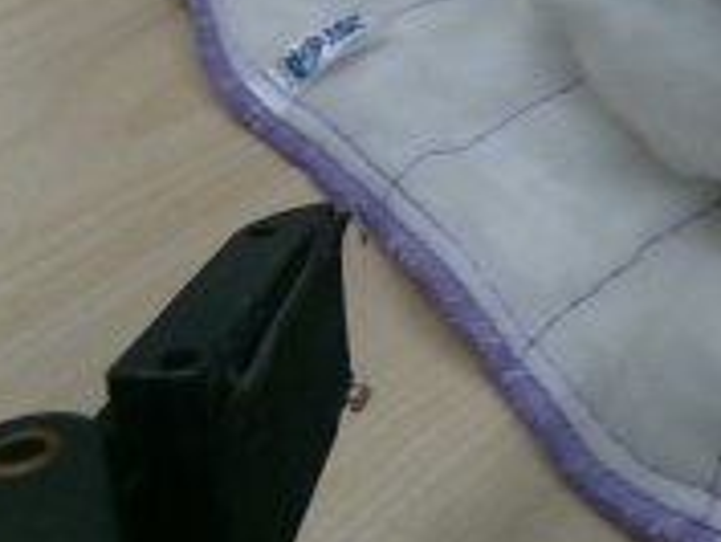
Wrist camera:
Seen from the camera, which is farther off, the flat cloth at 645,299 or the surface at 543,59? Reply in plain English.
Farther: the surface at 543,59
